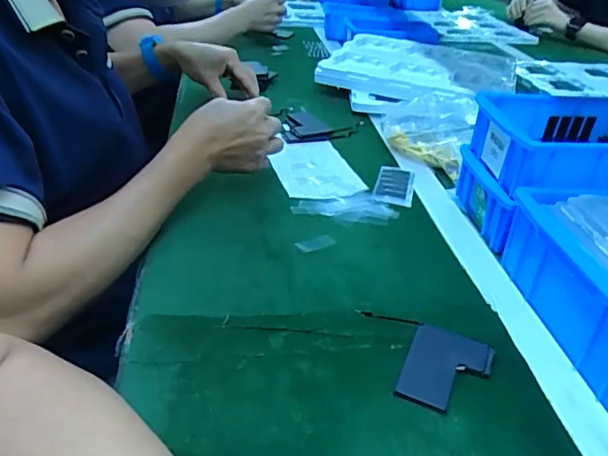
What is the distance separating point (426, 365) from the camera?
384mm

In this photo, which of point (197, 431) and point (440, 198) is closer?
point (197, 431)

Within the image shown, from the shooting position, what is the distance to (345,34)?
127.6cm

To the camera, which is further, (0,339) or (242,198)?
(242,198)

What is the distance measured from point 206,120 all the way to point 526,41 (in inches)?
48.35

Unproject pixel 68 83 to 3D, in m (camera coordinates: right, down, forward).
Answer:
(-0.225, -0.138, 0.500)

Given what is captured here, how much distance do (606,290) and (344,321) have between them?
0.19 metres

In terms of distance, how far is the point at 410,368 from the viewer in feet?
1.25

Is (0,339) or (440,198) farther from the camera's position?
(440,198)

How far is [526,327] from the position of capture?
1.440 feet

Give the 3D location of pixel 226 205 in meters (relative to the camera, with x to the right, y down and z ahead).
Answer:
(-0.081, -0.024, 0.544)

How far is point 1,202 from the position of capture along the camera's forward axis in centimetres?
38.3

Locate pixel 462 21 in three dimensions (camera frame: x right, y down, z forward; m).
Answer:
(0.479, -0.624, 1.579)

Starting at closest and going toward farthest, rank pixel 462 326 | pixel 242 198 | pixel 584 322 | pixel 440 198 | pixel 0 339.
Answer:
pixel 0 339
pixel 584 322
pixel 462 326
pixel 242 198
pixel 440 198

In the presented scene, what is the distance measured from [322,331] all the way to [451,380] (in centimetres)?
10.2

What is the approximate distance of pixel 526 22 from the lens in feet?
5.15

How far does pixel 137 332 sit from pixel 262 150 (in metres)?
0.23

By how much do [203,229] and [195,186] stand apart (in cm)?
5.1

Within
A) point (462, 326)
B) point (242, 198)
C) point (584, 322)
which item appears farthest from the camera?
point (242, 198)

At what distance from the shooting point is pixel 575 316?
39.0cm

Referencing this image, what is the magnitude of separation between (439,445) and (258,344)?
0.473 ft

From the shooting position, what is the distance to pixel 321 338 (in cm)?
40.3

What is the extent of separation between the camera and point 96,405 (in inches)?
10.43
